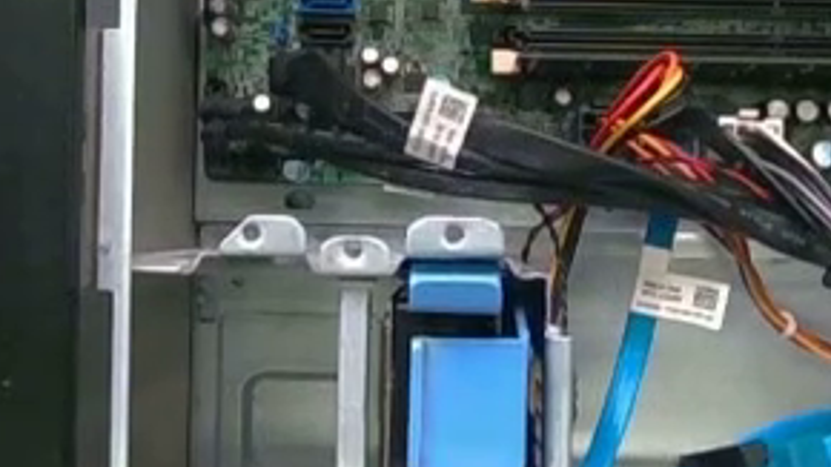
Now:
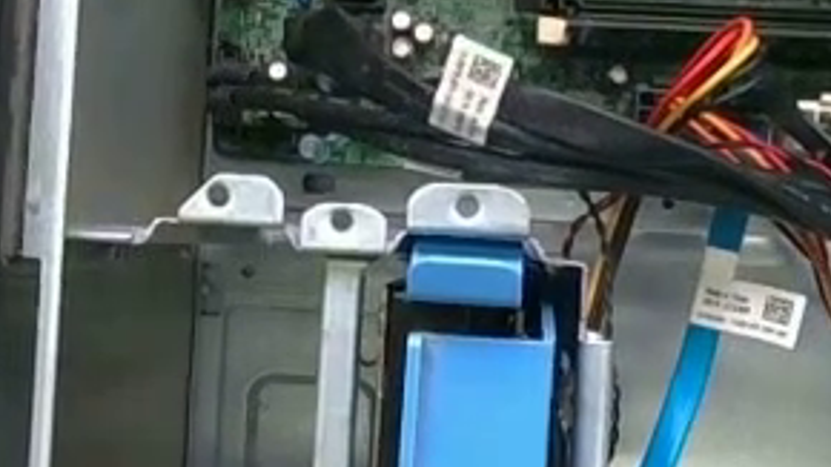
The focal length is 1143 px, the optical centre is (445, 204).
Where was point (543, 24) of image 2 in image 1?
[496, 55]
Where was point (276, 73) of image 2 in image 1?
[261, 105]
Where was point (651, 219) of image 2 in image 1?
[596, 222]
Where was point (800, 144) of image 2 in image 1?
[721, 157]
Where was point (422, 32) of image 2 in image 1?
[389, 65]
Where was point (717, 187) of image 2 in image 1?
[651, 198]
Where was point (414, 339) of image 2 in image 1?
[416, 343]
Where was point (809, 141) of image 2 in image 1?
[728, 154]
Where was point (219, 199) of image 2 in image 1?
[251, 235]
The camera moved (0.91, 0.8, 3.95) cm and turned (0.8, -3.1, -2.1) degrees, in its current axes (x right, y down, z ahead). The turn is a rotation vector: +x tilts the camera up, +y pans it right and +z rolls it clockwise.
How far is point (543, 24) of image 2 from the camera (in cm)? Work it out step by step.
Match in image 1: (496, 55)
Lens distortion: small
Corrected for the turn = (496, 55) rotated by (-0.8, 3.1, 2.1) degrees = (563, 74)
Parallax in y = 74 - 24 = 50 px
Pixels from centre = 74 - 204 = -130 px
Depth = (focal length * move down - pixels from centre * move ahead) / parallax = (1143 * 0.8 - (-130) * 3.95) / 50 = (914.4 - (-513.5)) / 50 = 1427.9 / 50 = 28.6 cm
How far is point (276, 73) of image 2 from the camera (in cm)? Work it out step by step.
Match in image 1: (261, 105)
Lens distortion: small
Corrected for the turn = (261, 105) rotated by (-0.8, 3.1, 2.1) degrees = (328, 116)
Parallax in x = 328 - 276 = 52 px
Pixels from centre = 328 - 445 = -117 px
Depth = (focal length * move right - pixels from centre * move ahead) / parallax = (1143 * 0.91 - (-117) * 3.95) / 52 = (1040.13 - (-462.15)) / 52 = 1502.28 / 52 = 28.9 cm
